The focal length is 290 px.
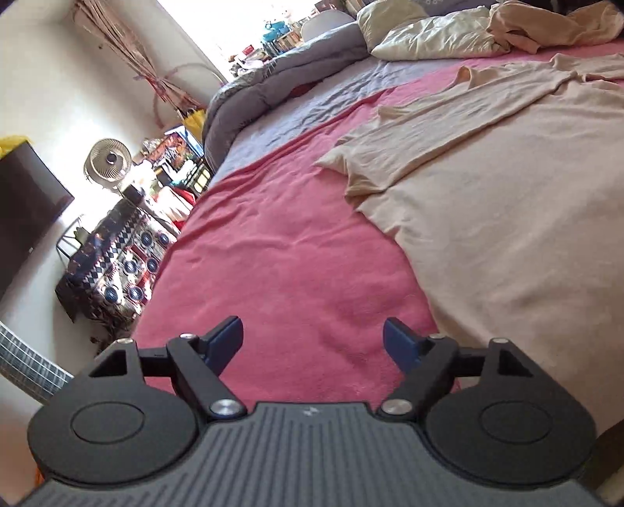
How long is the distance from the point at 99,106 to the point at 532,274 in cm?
260.0

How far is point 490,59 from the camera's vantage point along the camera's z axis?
399 mm

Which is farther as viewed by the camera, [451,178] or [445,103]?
[445,103]

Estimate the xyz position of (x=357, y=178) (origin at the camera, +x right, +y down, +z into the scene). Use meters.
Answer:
(0.045, -0.076, 0.286)

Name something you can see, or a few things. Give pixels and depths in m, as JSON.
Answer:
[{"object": "grey quilt", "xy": [280, 78], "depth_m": 0.913}, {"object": "beige long-sleeved shirt", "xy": [507, 203], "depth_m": 0.172}, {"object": "pink blanket", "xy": [296, 250], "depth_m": 0.285}]

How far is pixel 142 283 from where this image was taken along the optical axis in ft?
4.097

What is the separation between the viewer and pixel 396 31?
67.1 centimetres

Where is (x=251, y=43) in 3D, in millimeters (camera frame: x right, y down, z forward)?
(-639, -2167, 2384)

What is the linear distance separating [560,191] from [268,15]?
3240mm

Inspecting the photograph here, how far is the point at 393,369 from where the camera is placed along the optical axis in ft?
0.495

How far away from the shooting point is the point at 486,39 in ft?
1.295

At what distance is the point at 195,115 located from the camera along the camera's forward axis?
202.5cm

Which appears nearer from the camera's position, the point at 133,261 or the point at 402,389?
the point at 402,389

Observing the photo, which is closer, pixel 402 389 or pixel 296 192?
pixel 402 389

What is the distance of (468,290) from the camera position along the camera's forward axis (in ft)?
0.490

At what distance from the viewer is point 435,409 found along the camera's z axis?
56mm

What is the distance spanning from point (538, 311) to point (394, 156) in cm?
23.1

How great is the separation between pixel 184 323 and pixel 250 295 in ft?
0.309
